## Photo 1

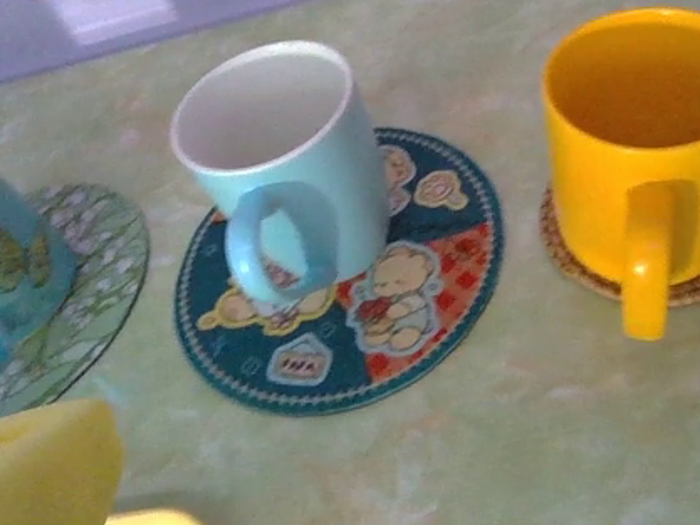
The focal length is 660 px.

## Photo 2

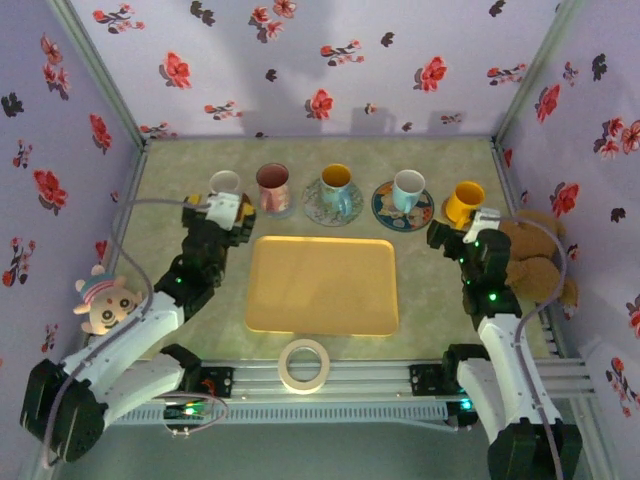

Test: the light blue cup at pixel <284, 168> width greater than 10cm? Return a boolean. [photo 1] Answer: false
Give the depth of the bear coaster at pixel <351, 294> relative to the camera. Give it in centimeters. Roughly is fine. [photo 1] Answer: 33
